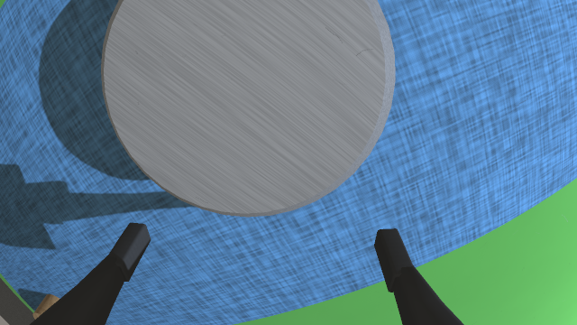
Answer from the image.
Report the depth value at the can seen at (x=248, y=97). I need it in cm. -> The z-distance from the camera to the can seen at (x=248, y=97) is 7.2 centimetres.
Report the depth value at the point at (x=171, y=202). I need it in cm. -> The z-distance from the camera to the point at (x=171, y=202) is 12.7 centimetres.
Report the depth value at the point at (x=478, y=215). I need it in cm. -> The z-distance from the camera to the point at (x=478, y=215) is 12.7 centimetres.
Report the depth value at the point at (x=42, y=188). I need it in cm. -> The z-distance from the camera to the point at (x=42, y=188) is 12.8 centimetres.
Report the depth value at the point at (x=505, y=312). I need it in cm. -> The z-distance from the camera to the point at (x=505, y=312) is 16.8 centimetres.
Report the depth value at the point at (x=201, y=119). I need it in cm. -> The z-distance from the camera to the point at (x=201, y=119) is 7.5 centimetres.
